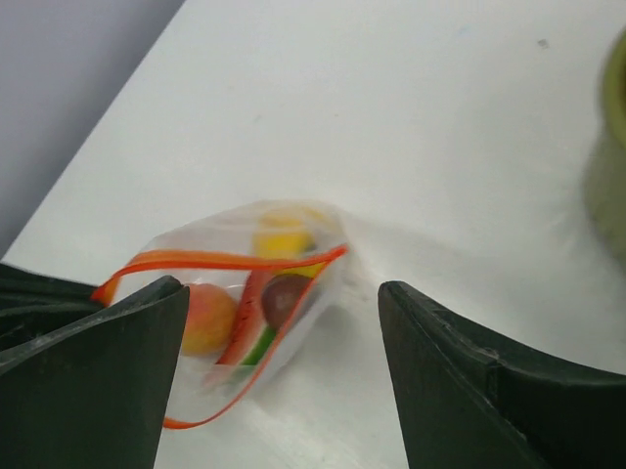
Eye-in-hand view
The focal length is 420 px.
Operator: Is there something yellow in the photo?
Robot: Yes, there is.
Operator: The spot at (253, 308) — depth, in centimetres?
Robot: 41
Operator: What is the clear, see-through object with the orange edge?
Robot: A clear plastic bag or container
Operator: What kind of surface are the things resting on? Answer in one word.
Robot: Table
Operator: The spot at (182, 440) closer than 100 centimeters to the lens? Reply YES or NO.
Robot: YES.
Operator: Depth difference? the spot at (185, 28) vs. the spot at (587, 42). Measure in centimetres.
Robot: 21
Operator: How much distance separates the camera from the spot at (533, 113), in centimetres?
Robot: 43
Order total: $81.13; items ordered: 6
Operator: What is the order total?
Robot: The order total is $81.13.
